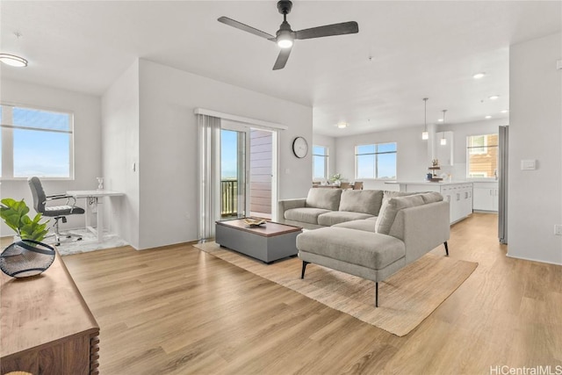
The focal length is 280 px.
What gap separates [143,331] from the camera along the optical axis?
1904 mm

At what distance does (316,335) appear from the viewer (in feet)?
6.09

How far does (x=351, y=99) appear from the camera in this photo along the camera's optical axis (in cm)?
611

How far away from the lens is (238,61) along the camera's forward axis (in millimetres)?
4008

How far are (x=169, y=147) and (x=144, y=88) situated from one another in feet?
2.95

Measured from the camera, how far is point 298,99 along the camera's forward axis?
236 inches

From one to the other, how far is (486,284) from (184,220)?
397cm

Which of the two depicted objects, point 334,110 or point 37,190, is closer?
point 37,190

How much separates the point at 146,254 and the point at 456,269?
3853mm

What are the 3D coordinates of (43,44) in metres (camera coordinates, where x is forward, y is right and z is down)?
(3.51, -2.98, -1.80)

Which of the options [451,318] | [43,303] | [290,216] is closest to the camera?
[43,303]

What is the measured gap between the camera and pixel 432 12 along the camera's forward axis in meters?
2.81

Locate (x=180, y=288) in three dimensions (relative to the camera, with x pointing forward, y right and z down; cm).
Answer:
(264, -95, 95)

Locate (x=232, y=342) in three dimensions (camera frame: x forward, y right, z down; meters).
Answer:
(1.78, -0.31, 0.99)

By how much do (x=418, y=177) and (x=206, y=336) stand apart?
29.7 ft

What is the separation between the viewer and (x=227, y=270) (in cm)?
312

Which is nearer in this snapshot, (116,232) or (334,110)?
(116,232)

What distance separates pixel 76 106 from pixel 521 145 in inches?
292

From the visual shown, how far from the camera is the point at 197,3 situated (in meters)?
2.67

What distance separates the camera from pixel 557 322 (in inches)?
77.9

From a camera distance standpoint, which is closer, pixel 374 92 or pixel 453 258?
pixel 453 258

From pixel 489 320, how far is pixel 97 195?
4.81 metres

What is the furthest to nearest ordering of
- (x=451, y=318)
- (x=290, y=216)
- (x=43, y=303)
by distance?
(x=290, y=216) > (x=451, y=318) > (x=43, y=303)
